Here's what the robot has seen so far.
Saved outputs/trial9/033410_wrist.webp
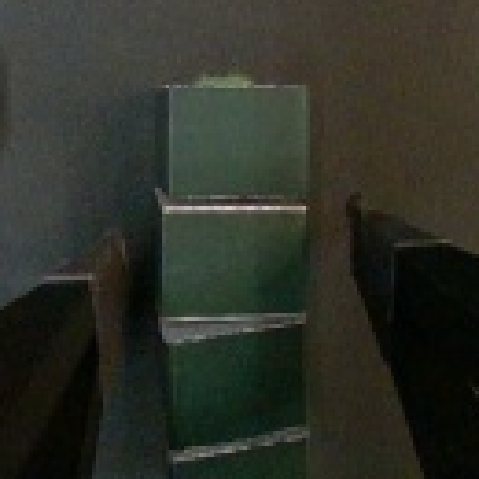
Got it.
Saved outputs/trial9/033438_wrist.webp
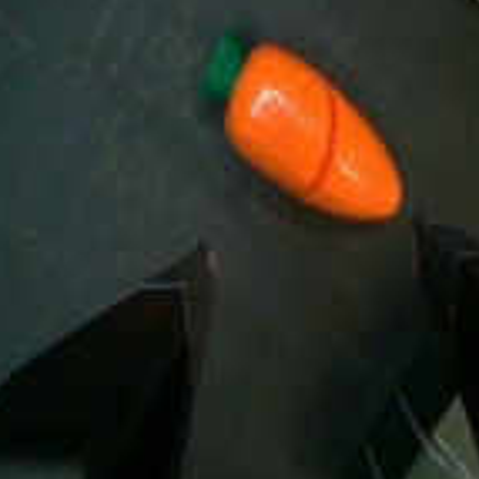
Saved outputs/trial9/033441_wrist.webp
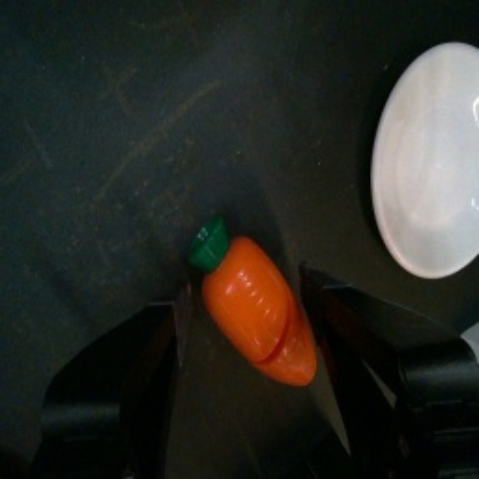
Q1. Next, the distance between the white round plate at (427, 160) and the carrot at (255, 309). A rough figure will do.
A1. It comes to 12 centimetres.

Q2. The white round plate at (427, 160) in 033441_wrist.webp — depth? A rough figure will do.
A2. Estimated at 17 centimetres.

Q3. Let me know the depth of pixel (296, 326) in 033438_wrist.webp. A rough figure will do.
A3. Somewhere near 23 centimetres.

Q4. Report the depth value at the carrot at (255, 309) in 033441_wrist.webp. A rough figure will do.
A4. The depth is 13 centimetres.

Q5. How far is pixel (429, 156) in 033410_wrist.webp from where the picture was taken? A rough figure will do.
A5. Maybe 18 centimetres.

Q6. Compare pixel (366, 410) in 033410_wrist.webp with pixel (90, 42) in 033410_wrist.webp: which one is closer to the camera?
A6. Pixel (90, 42) in 033410_wrist.webp is in front.

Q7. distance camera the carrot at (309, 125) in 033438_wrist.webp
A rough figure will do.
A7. I'd estimate 18 centimetres.

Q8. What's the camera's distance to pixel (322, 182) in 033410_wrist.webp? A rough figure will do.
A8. That's 18 centimetres.

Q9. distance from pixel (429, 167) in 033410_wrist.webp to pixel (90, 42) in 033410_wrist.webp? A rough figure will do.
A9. ~11 centimetres

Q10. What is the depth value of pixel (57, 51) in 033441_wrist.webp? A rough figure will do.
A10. Roughly 13 centimetres.

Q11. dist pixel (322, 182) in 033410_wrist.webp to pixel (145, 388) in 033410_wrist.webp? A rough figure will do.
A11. That's roughly 7 centimetres.

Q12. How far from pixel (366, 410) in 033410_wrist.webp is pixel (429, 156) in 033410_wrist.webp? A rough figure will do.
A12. Around 7 centimetres.

